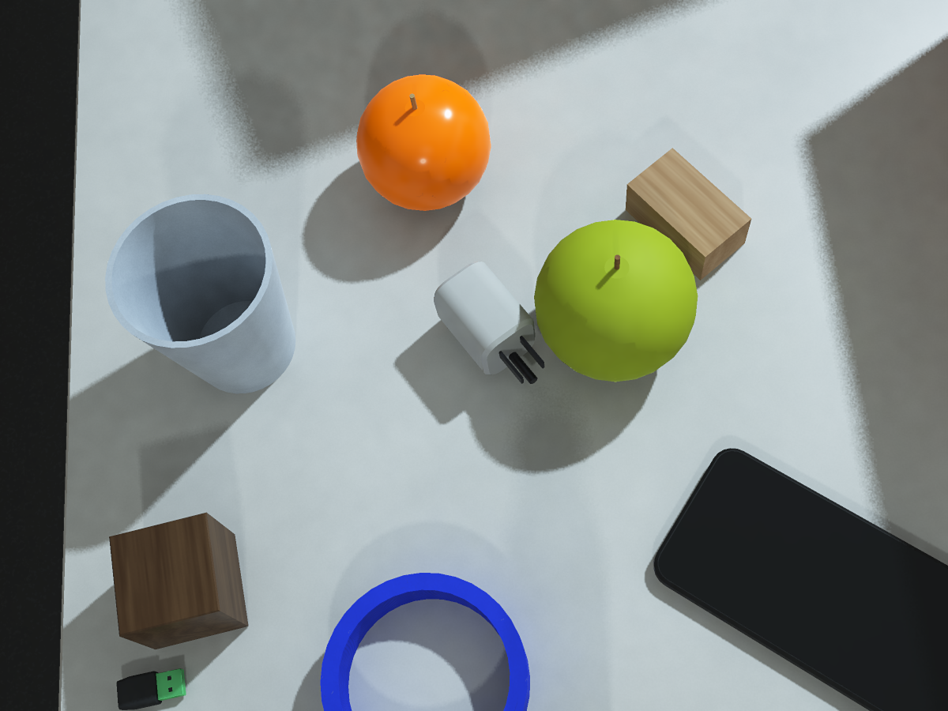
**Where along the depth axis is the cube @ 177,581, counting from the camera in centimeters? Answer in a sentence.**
The camera depth at the cube @ 177,581 is 49.3 cm.

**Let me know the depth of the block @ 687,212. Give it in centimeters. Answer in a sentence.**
The distance between the lens and the block @ 687,212 is 55.9 cm.

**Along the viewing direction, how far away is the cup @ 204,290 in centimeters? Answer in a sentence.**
In this image, the depth of the cup @ 204,290 is roughly 57.1 cm.

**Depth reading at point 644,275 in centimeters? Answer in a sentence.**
Judging by eye, point 644,275 is 50.1 cm from the camera.

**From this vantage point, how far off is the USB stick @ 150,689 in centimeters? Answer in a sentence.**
The distance from the camera to the USB stick @ 150,689 is 51.4 cm.

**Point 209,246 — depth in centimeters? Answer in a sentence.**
Point 209,246 sits 54.6 cm from the camera.

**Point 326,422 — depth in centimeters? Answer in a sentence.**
The distance from the camera to point 326,422 is 56.3 cm.

